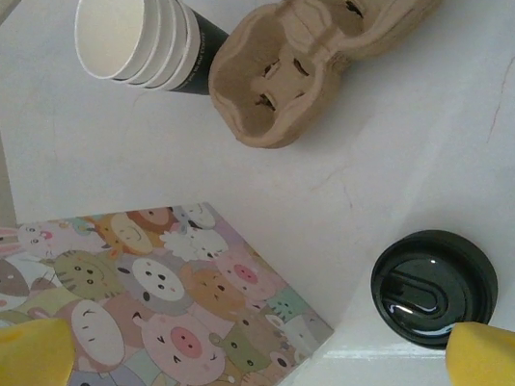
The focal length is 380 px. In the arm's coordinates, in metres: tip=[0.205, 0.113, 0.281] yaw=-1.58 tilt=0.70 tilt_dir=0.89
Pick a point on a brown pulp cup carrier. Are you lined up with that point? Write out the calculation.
Brown pulp cup carrier: at (279, 67)
Where the gripper would land if lowered vertically: (429, 233)
Offset right in the picture ~ -0.133 m
Offset up in the picture ~ 0.146 m
Picture right, in the arm's axes = (cos(yaw), sin(yaw)) = (cos(-1.58), sin(-1.58)) = (-0.009, -1.000)
Picture up, in the arm's axes = (-sin(yaw), cos(yaw)) = (1.000, -0.009)
Move = offset right * picture right + offset up * picture up = -0.133 * (-0.009, -1.000) + 0.146 * (1.000, -0.009) = (0.147, 0.132) m
New position = tip + move = (0.205, 0.113) + (0.147, 0.132) = (0.352, 0.245) m
Length of the move = sqrt(0.147**2 + 0.132**2) = 0.198 m
Lined up (within 0.02 m)? 0.198 >= 0.02, so no
